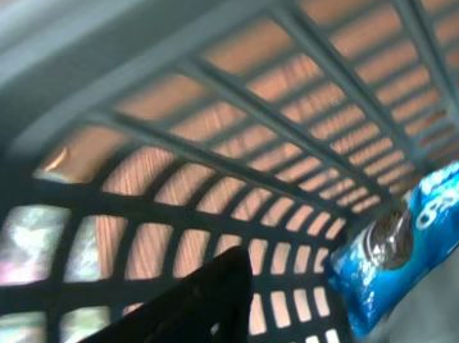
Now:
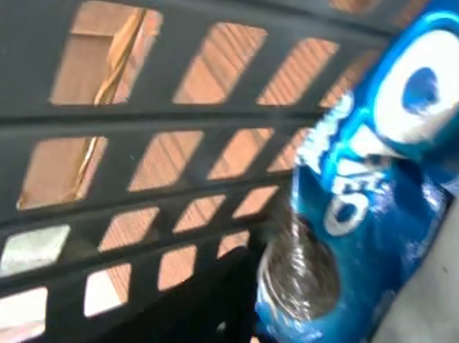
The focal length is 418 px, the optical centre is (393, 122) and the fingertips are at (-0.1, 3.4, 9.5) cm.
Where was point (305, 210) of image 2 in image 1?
[413, 210]
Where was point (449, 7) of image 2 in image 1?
out of view
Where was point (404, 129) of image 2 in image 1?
out of view
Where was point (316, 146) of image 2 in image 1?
[433, 180]
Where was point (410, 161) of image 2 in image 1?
out of view
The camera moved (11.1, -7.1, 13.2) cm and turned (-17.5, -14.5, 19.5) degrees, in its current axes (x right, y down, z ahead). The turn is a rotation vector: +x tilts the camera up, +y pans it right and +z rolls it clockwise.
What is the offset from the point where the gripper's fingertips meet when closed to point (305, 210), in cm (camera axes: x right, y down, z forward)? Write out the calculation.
In image 1: (413, 210)
Lens distortion: small
Without the rotation = (413, 210) rotated by (17.5, 14.5, -19.5) degrees = (528, 53)
Shift in x = 528 − 305 = 223 px
Pixels from centre = 528 − 393 = 135 px
Depth = (focal length × move right − pixels from centre × move ahead) / shift = (418 × 11.1 − 135 × 13.2) / 223 = (4639.8 − 1782) / 223 = 2857.8 / 223 = 12.8 cm
Right of the camera = (x − centre x) × depth / focal length = (305 − 393) × 12.8 / 418 = -2.7 cm
Down from the camera = (y − centre y) × depth / focal length = (210 − 122) × 12.8 / 418 = 2.7 cm
From the fingertips = (right, down, depth) − fingertips = (-2.7, 2.7, 12.8) − (-0.1, 3.4, 9.5) = (-2.6, -0.7, 3.3) cm
Would closing now pinch that exact spot? no
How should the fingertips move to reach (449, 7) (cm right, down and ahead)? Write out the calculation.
In image 1: out of view, so can't triangulate
Depth by eye ≈ 9.1 cm
Right of the camera = (x − centre x) × depth / focal length = (449 − 393) × 9.1 / 418 = 1.2 cm
Down from the camera = (y − centre y) × depth / focal length = (7 − 122) × 9.1 / 418 = -2.5 cm
From the fingertips = (right, down, depth) − fingertips = (1.2, -2.5, 9.1) − (-0.1, 3.4, 9.5) = (1.3, -5.9, -0.4) cm
Would closing now pinch that exact spot? no
